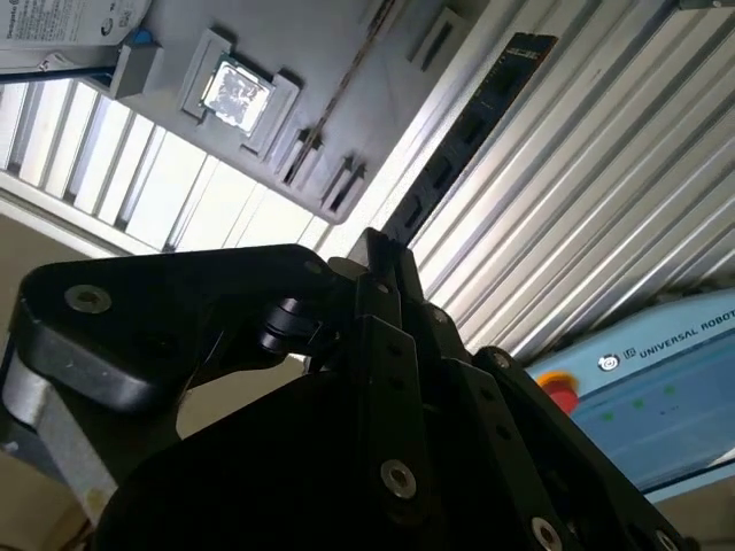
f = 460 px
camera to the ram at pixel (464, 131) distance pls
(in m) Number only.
0.143
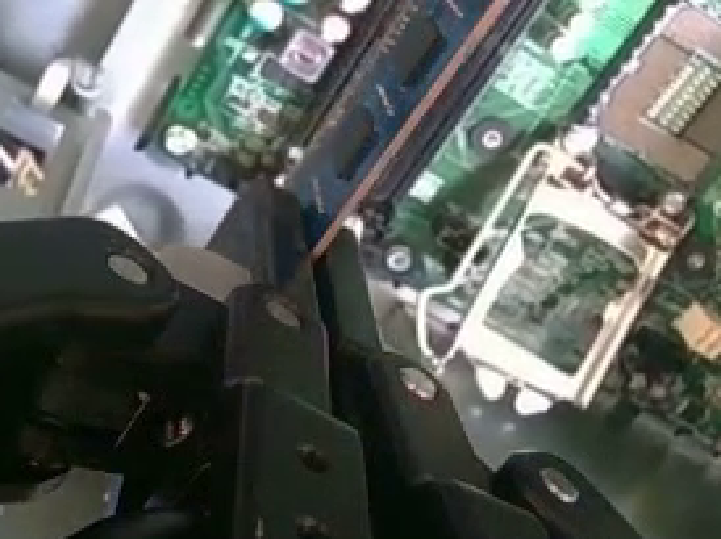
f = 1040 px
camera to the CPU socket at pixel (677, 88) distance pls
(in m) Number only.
0.290
